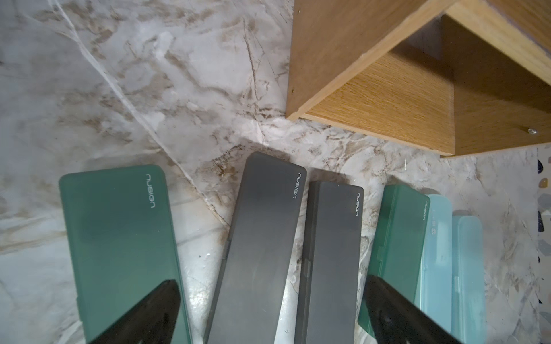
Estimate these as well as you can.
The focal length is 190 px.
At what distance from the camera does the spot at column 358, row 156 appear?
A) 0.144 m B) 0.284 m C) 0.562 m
B)
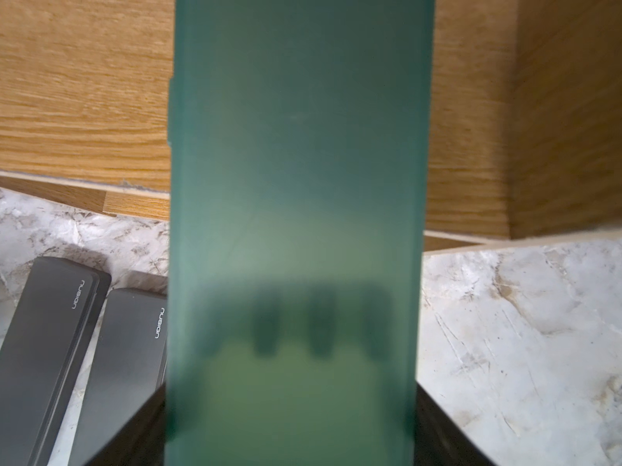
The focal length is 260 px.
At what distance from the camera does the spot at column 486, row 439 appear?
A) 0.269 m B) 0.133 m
A)
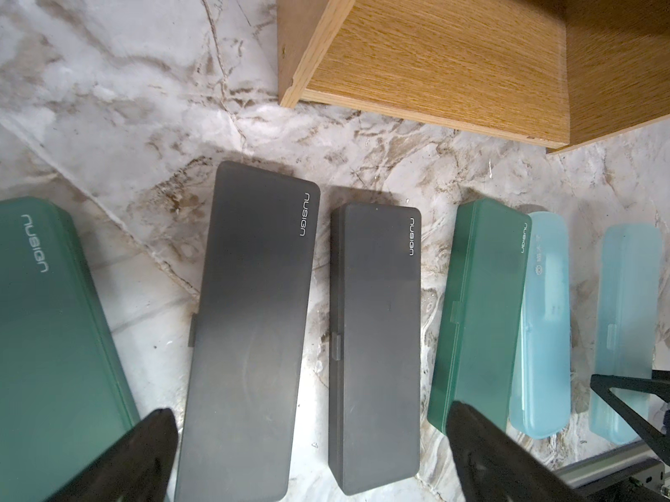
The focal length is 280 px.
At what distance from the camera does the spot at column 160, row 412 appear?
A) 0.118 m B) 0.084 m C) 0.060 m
B)
